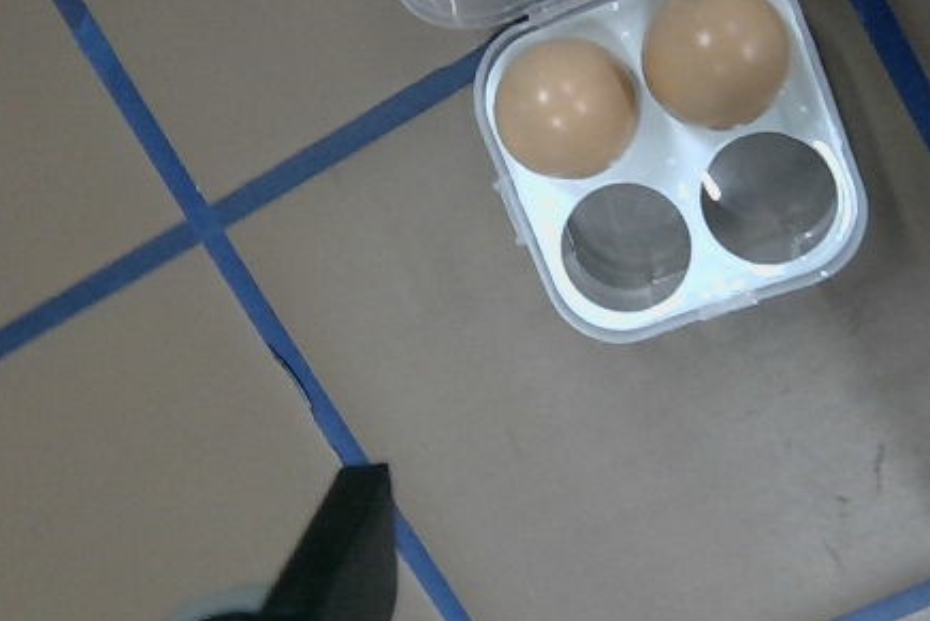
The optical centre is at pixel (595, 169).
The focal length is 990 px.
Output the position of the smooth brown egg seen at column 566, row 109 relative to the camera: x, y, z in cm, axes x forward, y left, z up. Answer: (26.9, 0.8, 1.6)
